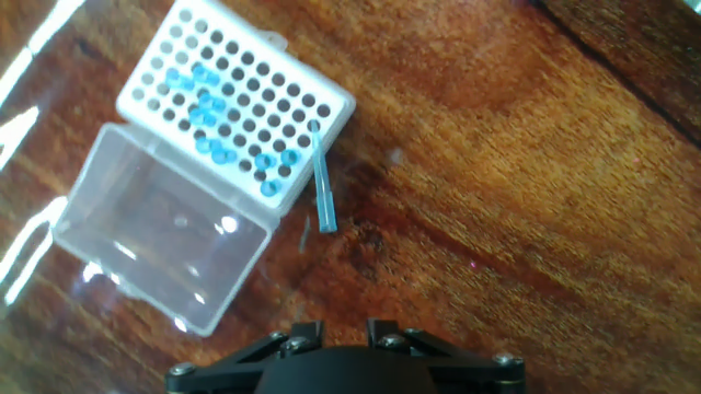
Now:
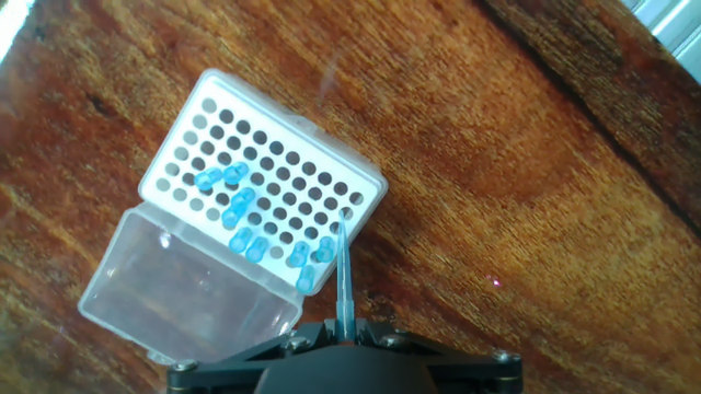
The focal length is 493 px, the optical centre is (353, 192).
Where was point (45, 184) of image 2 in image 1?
[36, 131]
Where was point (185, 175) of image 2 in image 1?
[159, 85]
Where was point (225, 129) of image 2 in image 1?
[199, 39]
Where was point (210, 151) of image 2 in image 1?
[184, 61]
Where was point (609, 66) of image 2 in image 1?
out of view
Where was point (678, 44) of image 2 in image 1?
out of view
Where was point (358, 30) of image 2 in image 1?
out of view
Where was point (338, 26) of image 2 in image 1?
out of view
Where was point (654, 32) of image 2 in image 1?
out of view
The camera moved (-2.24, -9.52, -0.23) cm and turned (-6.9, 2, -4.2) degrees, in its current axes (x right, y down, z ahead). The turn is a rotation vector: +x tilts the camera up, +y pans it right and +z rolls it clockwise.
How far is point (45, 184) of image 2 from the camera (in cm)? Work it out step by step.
Match in image 1: (36, 131)
Lens distortion: small
Corrected for the turn = (36, 131) rotated by (6.9, -2, 4.2) degrees = (10, 42)
Disparity in y = 42 - 184 = -142 px
Pixels from centre = 42 - 192 = -150 px
Depth = (focal length · move down - pixels from centre · move ahead) / disparity = (493 · (-9.52) - (-150) · (-0.23)) / (-142) = (-4693.36 - 34.5) / (-142) = -4727.86 / (-142) = 33.3 cm
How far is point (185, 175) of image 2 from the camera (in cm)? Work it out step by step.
Match in image 1: (159, 85)
Lens distortion: small
Corrected for the turn = (159, 85) rotated by (6.9, -2, 4.2) degrees = (142, 3)
Disparity in y = 3 - 175 = -172 px
Pixels from centre = 3 - 192 = -189 px
Depth = (focal length · move down - pixels from centre · move ahead) / disparity = (493 · (-9.52) - (-189) · (-0.23)) / (-172) = (-4693.36 - 43.47) / (-172) = -4736.83 / (-172) = 27.5 cm
